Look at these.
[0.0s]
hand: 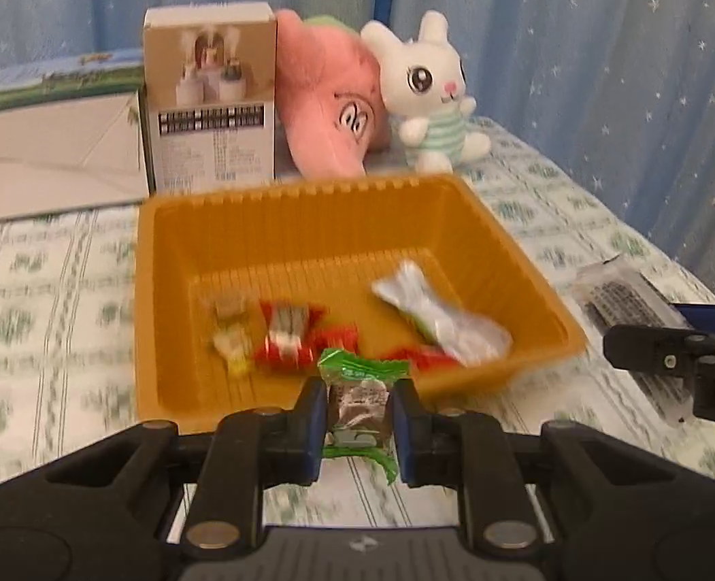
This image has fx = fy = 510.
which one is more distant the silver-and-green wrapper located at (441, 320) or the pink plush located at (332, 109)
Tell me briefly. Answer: I'd go with the pink plush.
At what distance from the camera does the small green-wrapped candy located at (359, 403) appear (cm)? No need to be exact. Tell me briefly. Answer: The small green-wrapped candy located at (359, 403) sits about 14 cm away.
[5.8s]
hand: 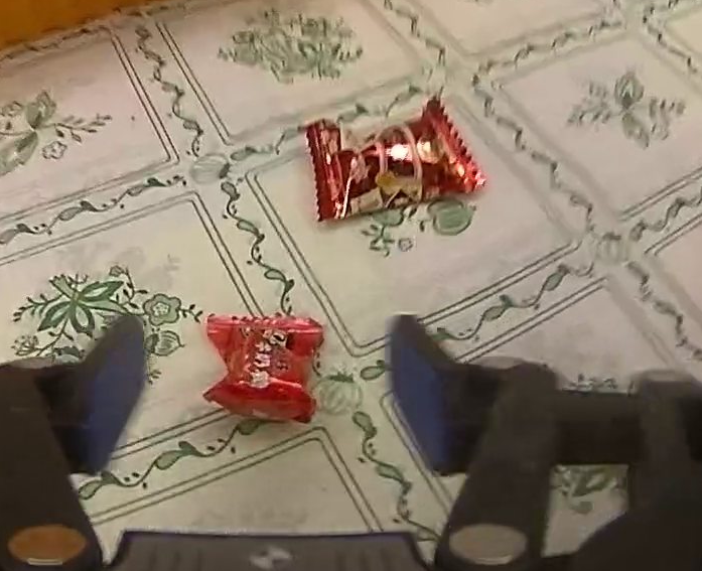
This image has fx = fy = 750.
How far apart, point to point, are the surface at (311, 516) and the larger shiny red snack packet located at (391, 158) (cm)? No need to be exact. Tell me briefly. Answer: Roughly 11 cm.
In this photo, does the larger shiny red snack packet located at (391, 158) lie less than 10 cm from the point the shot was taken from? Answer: no
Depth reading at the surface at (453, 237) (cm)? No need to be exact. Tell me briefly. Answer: That's 23 cm.
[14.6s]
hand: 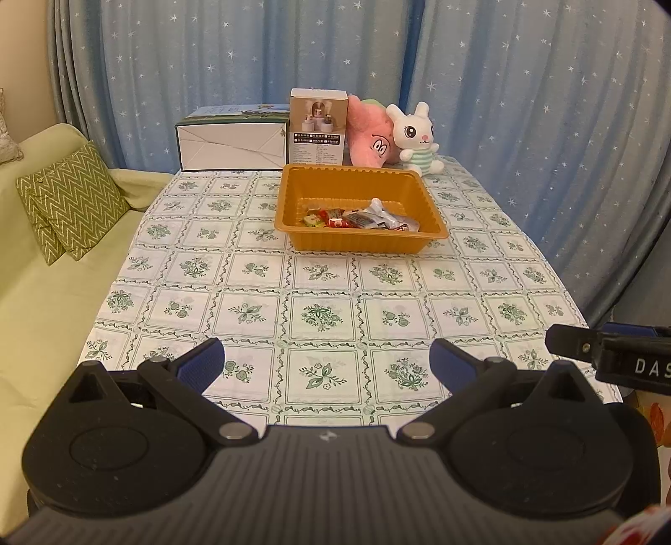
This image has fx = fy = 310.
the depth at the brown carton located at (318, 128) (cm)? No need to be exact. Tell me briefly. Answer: 68 cm or so.
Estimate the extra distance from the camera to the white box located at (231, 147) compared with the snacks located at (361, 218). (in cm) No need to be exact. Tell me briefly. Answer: Around 15 cm deeper.
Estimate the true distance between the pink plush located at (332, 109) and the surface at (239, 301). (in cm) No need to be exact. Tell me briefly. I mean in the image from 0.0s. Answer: I get 26 cm.
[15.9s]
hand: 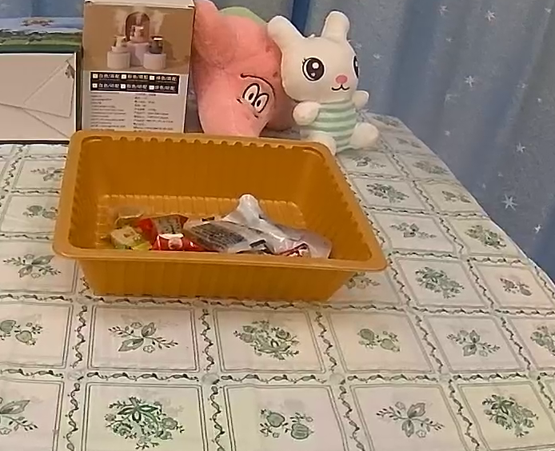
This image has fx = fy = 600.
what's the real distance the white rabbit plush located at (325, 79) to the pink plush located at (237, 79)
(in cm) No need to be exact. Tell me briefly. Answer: The distance is about 11 cm.
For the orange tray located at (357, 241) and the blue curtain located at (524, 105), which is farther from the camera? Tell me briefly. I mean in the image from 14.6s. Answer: The blue curtain.
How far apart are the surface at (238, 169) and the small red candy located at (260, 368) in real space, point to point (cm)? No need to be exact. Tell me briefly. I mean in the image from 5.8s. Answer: Looks like 8 cm.
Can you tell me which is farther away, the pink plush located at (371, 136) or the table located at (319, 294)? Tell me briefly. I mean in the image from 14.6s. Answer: The pink plush is further.
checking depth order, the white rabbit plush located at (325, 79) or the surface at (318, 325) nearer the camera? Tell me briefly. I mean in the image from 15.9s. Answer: The surface at (318, 325) is closest.
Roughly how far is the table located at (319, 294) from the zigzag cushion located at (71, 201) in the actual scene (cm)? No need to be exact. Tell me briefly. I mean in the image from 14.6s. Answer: Just about 108 cm.
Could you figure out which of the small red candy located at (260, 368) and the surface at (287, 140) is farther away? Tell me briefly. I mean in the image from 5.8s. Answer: The surface at (287, 140).
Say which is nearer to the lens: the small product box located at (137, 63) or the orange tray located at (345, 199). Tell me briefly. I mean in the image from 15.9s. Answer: Pretty sure it's the orange tray.
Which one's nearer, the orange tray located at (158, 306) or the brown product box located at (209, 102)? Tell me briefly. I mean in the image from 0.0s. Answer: Going with the orange tray.
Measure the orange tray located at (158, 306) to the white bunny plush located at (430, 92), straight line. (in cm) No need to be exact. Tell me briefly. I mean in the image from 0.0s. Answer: Roughly 36 cm in a straight line.
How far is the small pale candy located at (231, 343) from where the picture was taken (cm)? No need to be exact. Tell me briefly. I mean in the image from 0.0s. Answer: Somewhere near 34 cm.
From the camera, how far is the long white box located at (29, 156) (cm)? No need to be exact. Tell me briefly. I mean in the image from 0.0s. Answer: That's 41 cm.
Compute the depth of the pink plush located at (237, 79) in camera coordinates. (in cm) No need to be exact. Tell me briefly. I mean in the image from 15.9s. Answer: Around 75 cm.
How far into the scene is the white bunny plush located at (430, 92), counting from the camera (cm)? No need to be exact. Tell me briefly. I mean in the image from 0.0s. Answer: About 51 cm.
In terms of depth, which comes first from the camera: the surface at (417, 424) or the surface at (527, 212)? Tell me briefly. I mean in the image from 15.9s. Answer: The nearer one is the surface at (417, 424).
